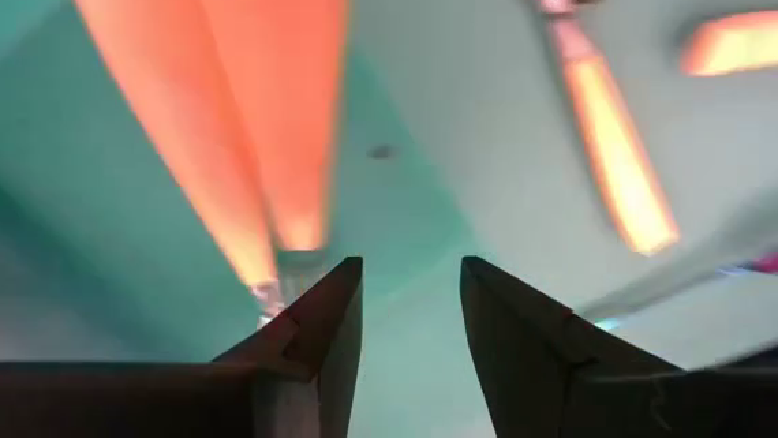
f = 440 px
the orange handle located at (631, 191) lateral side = right
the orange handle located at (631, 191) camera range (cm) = 19.7
